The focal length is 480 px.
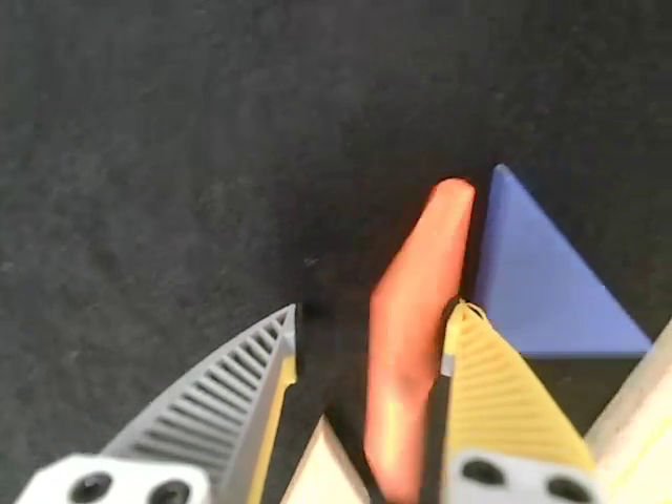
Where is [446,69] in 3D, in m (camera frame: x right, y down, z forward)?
(0.023, -0.034, 0.091)

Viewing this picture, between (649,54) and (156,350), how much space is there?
124 millimetres

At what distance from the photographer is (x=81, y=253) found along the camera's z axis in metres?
0.11

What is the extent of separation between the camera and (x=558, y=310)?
0.11 metres

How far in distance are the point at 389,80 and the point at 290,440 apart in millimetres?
97

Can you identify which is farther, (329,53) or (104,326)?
(104,326)

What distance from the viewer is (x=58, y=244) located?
0.11 meters

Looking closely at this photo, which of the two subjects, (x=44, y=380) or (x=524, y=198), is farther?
(x=44, y=380)

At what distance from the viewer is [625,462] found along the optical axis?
0.418ft

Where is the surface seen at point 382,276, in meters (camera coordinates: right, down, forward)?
(0.013, 0.007, 0.111)

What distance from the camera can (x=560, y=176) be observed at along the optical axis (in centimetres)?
10.0

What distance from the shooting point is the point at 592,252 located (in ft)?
0.35

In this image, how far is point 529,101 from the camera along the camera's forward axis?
0.09m

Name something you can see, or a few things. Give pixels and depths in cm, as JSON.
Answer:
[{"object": "purple triangle", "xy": [537, 284], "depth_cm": 11.1}]

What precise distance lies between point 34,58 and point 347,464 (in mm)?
123

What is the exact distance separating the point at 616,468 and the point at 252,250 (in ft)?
0.37

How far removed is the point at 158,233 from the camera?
0.10m
